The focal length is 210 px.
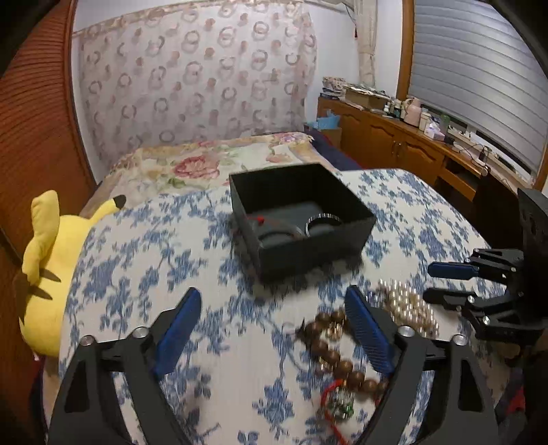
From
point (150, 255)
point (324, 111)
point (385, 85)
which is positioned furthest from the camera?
point (324, 111)

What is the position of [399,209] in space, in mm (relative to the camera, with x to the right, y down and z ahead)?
(213, -39, 309)

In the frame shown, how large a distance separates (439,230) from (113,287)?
0.477 m

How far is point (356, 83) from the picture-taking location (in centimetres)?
171.9

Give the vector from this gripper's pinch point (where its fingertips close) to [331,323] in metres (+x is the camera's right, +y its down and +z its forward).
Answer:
(0.050, 0.044, 0.037)

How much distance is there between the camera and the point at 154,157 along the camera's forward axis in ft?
3.504

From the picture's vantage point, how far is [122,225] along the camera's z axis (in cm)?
26.0

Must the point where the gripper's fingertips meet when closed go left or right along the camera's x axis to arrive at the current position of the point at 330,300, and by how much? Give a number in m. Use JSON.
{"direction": "right", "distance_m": 0.055}

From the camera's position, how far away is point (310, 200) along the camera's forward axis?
0.306 meters

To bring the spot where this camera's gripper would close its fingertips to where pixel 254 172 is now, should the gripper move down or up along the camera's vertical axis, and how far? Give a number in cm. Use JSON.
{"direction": "up", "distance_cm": 11.1}

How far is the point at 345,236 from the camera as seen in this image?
0.196 m

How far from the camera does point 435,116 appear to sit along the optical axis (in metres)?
1.162

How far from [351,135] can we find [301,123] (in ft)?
2.046

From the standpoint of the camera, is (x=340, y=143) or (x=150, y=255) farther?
(x=340, y=143)

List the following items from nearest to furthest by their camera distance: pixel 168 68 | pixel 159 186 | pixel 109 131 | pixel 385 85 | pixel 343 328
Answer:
1. pixel 343 328
2. pixel 159 186
3. pixel 168 68
4. pixel 109 131
5. pixel 385 85

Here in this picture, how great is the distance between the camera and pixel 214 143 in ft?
4.080

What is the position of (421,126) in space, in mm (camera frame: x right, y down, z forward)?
(1142, -826, 1172)

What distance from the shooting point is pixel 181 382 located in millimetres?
128

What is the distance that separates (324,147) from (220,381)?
1.348m

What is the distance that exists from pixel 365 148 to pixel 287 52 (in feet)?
3.961

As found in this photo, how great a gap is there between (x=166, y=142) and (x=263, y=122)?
0.996 meters

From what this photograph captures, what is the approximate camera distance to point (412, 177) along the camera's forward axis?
16.07 inches

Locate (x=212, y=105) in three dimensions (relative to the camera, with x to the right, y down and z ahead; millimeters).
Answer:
(-573, -1196, 1665)

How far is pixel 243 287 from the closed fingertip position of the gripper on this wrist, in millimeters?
79

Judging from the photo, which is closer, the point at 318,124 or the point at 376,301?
the point at 376,301

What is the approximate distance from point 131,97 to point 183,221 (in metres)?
1.945

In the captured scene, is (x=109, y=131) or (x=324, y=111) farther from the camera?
(x=324, y=111)
